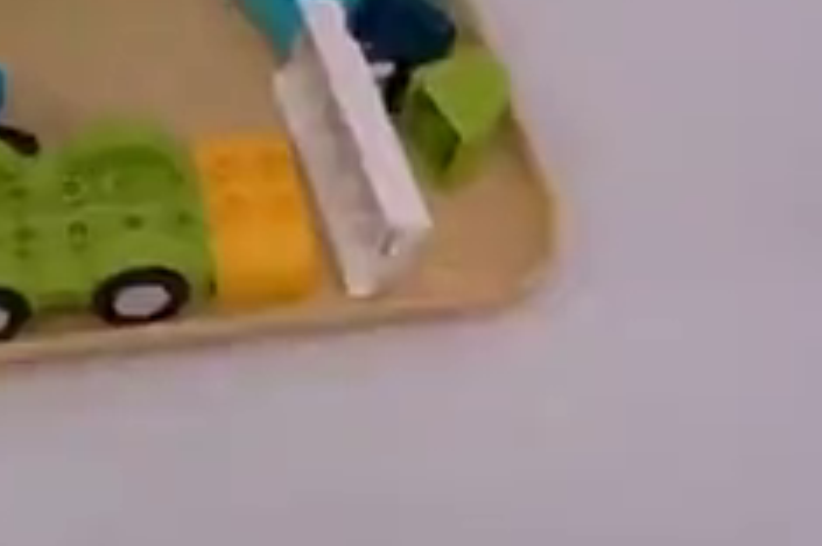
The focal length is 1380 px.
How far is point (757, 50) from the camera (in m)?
0.525
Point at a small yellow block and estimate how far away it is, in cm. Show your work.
Pixel: (250, 176)
Endpoints: (209, 227), (306, 211)
Size in the image = √((306 − 209)² + (227 − 211)²) = 98 px
Actual size ≈ 3.1 cm
Depth = focal length × actual size / size in the image = 1380 × 3.1 / 98 = 43.7 cm
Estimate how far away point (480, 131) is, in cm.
44.8
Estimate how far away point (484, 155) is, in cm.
47.1
